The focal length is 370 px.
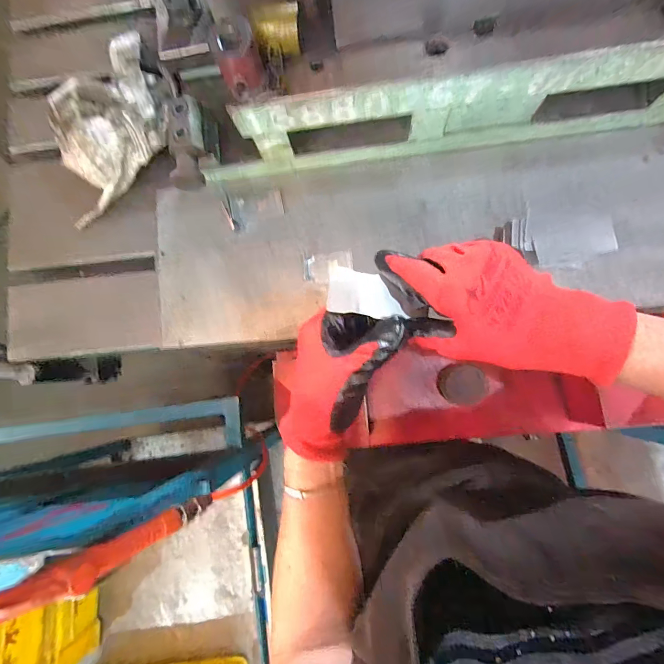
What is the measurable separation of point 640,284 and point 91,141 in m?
0.705

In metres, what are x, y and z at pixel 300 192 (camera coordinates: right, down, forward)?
(-0.041, -0.180, 0.474)

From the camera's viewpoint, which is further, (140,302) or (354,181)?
(140,302)

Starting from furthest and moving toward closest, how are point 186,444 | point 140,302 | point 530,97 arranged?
1. point 186,444
2. point 140,302
3. point 530,97

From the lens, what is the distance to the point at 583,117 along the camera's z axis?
17.05 inches

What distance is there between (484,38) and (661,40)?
15.3 centimetres

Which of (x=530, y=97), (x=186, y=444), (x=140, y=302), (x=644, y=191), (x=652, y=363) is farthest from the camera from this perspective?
(x=186, y=444)

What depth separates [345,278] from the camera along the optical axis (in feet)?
0.960

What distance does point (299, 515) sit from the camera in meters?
0.306

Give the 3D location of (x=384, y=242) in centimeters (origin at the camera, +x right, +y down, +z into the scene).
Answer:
(6.8, -11.4, 47.1)

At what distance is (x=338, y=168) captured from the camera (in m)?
0.468

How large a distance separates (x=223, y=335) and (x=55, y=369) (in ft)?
1.156

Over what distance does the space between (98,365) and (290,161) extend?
0.441m

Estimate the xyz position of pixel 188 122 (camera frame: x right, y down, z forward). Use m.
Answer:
(-0.162, -0.237, 0.416)

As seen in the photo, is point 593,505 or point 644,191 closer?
point 593,505

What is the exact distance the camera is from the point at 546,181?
45.3cm

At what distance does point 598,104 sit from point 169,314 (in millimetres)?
577

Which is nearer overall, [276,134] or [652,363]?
[652,363]

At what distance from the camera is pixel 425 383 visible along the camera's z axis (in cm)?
54.6

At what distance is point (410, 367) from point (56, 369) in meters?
0.583

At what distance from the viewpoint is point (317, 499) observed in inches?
12.24

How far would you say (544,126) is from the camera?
1.429ft

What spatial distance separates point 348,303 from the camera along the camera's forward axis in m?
0.295
